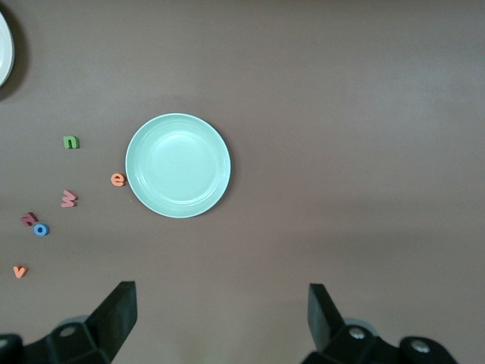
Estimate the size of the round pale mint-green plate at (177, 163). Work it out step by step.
Real size ~ 19.8 cm
Edge pixels: (177, 114), (177, 217)
Apparent size = 217 - 114 = 103 px
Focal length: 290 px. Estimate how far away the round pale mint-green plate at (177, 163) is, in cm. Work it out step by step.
Depth = focal length * real size / apparent size = 290 * 19.8 / 103 = 55.7 cm
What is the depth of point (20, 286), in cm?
62.4
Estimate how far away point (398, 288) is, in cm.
62.2
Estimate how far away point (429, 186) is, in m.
0.586
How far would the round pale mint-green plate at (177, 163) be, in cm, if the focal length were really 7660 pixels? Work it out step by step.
Depth = focal length * real size / apparent size = 7660 * 19.8 / 103 = 1472.5 cm
